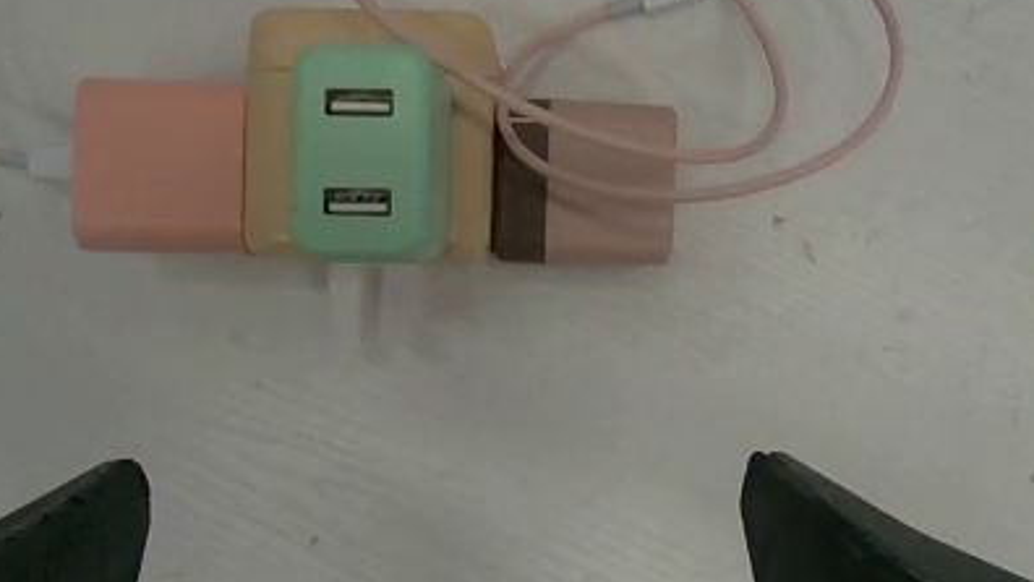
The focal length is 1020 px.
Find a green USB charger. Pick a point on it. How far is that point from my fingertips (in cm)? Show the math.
Where the fingertips would meet: pixel (446, 471), depth ≈ 14.8 cm
Green USB charger: pixel (372, 105), depth ≈ 18.3 cm
Ahead = object depth - fingertip depth = 18.3 - 14.8 = 3.5 cm
Right of the fingertips ≈ -1.5 cm
Down from the fingertips ≈ -6.0 cm
Straight-line distance = sqrt(ahead^2 + right^2 + down^2) = sqrt(3.5^2 + (-1.5)^2 + (-6.0)^2) = 7.1 cm
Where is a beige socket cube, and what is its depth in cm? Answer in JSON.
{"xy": [262, 189], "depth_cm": 23.1}
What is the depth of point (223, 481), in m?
0.293
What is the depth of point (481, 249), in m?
0.242
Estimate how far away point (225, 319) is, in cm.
29.0
